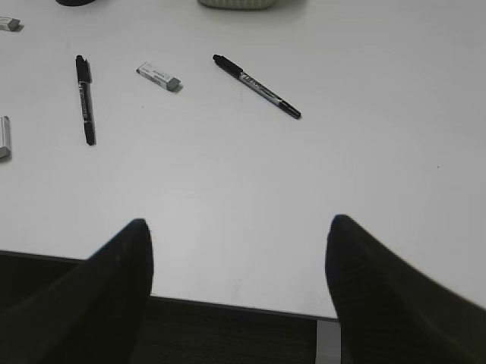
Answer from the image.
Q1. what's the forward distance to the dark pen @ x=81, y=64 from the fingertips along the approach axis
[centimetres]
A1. Approx. 38.4 cm

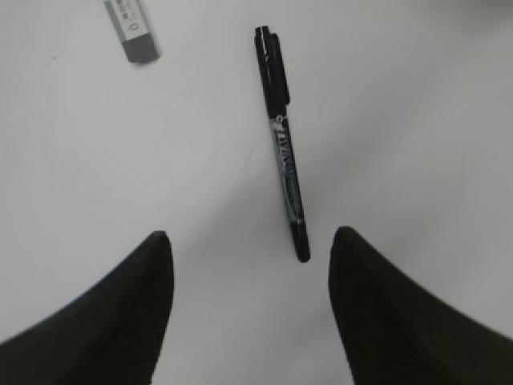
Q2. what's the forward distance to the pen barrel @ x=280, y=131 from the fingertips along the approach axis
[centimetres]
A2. Approx. 11.5 cm

